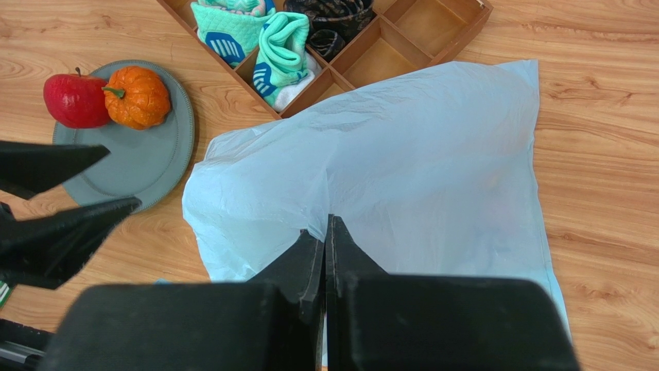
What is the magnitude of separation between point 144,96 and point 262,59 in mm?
156

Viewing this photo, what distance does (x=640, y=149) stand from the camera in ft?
1.207

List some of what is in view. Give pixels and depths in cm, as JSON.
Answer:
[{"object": "plate", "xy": [146, 158], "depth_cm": 45.8}]

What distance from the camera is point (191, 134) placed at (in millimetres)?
438

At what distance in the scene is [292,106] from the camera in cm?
39.8

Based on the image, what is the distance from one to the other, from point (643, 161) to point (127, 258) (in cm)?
64.8

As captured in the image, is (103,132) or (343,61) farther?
(103,132)

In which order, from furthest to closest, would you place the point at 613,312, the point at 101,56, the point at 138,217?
1. the point at 101,56
2. the point at 138,217
3. the point at 613,312

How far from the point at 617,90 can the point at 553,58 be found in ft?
0.253

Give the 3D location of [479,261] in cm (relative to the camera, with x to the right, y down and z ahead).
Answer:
(16.6, 8.3, 35.5)

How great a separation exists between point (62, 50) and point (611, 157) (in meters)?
0.769

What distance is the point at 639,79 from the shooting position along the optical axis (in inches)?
14.80

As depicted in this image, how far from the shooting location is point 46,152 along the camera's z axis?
0.871 feet

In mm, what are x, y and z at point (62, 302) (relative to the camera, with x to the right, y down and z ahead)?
(-374, 168, 467)

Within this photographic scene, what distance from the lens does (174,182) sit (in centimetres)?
43.5

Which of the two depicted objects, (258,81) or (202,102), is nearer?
(258,81)

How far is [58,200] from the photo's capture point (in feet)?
1.589

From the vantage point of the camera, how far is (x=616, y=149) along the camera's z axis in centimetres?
37.2
